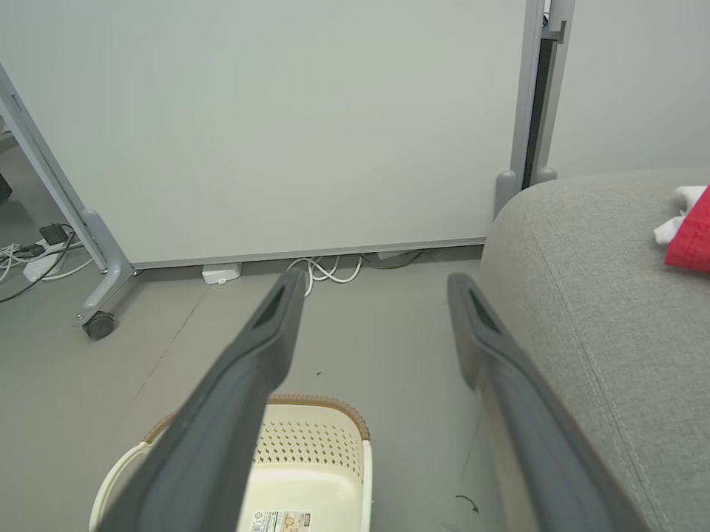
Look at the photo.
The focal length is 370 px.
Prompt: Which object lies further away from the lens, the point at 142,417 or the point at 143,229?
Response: the point at 143,229

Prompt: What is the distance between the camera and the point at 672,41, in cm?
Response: around 53.8 cm

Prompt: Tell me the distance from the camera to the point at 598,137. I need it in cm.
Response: around 65.3 cm

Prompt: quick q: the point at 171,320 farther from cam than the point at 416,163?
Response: yes

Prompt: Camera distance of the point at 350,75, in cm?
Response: around 63.7 cm

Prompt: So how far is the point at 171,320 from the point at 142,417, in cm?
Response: around 25.7 cm

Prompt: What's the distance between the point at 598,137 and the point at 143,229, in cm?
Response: around 101.2 cm

